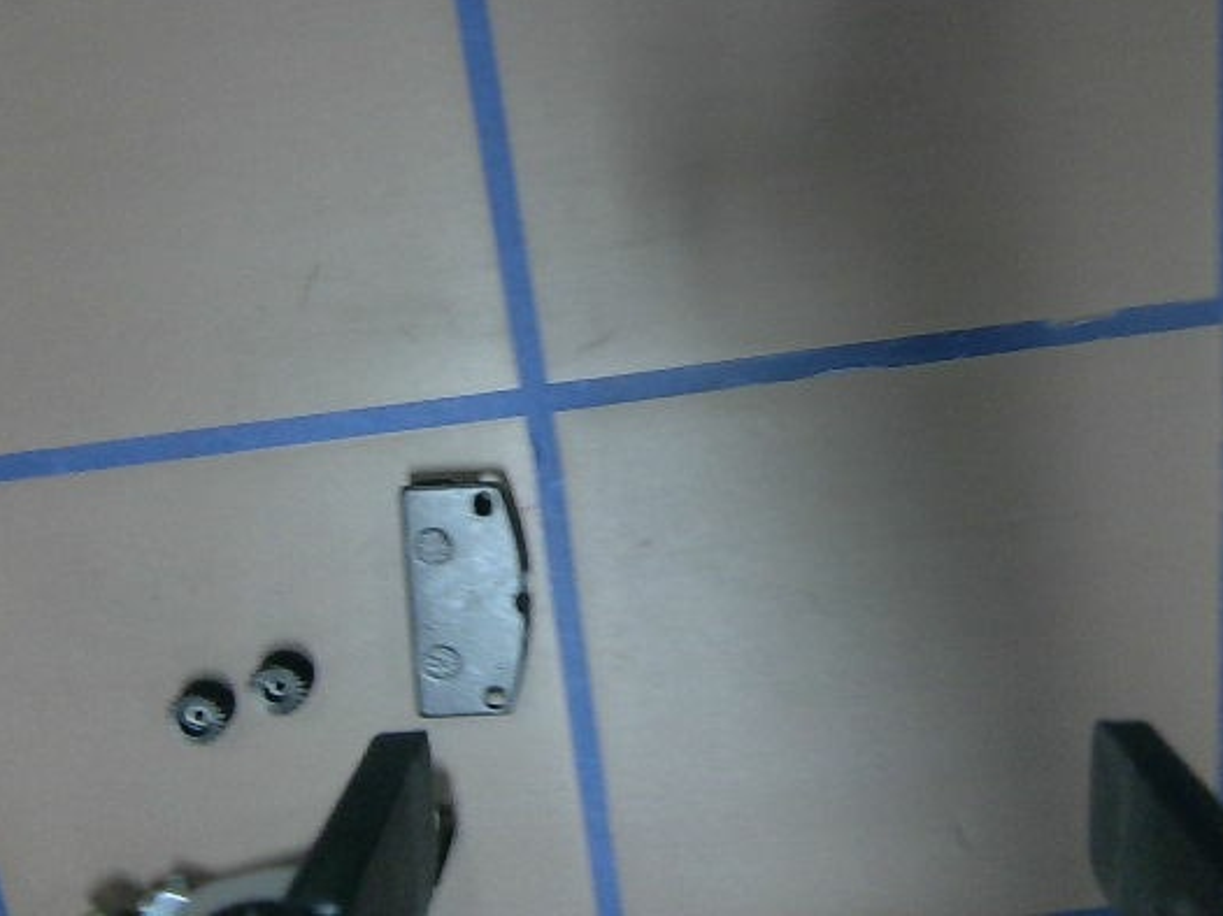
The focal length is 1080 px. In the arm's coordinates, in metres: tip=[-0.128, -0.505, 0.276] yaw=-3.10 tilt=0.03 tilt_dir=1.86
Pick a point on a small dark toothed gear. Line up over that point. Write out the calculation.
Small dark toothed gear: at (284, 677)
Where the gripper would land: (705, 431)
Error right in the image ≈ -0.157 m
Error up in the image ≈ -0.090 m
Image right, in the arm's axes = (cos(yaw), sin(yaw)) = (cos(-3.10), sin(-3.10)) = (-0.999, -0.042)
Image up, in the arm's axes = (-sin(yaw), cos(yaw)) = (0.042, -0.999)
Move = error right * image right + error up * image up = -0.157 * (-0.999, -0.042) + (-0.090) * (0.042, -0.999) = (0.153, 0.097) m
Goal = tip + move = (-0.128, -0.505) + (0.153, 0.097) = (0.025, -0.408) m
Distance to move = sqrt(0.153^2 + 0.097^2) = 0.181 m
Lined up before the move (within 0.02 m)? 0.181 >= 0.02, so no
